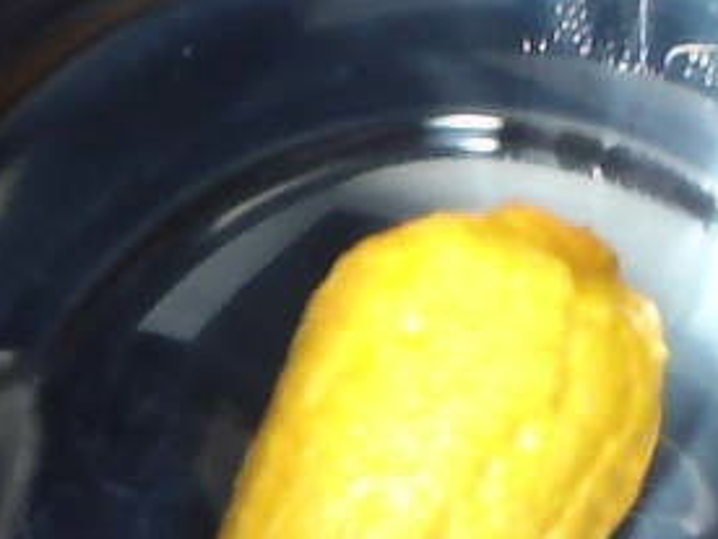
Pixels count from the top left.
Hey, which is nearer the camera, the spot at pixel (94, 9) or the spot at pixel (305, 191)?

spot at pixel (94, 9)

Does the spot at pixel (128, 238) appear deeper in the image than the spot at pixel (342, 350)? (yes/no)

yes

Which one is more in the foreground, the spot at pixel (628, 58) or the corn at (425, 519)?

corn at (425, 519)

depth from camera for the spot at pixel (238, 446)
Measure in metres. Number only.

0.165

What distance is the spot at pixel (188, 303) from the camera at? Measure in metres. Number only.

0.167

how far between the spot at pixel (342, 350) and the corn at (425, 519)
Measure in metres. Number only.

0.019

